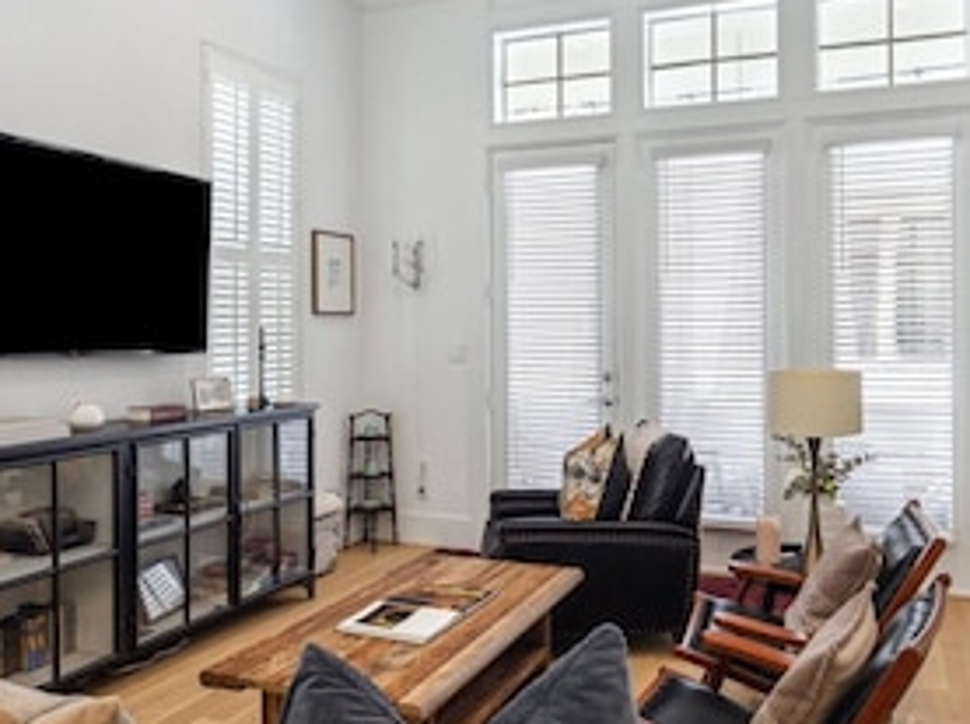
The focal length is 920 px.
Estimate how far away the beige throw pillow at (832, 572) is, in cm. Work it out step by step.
Edge pixels: (872, 538), (793, 634)
Real size ≈ 35.9 cm
Size in the image = √((872 - 793)² + (634 - 538)²) = 124 px
Distance = focal length · real size / size in the image = 920 · 35.9 / 124 = 266.4 cm
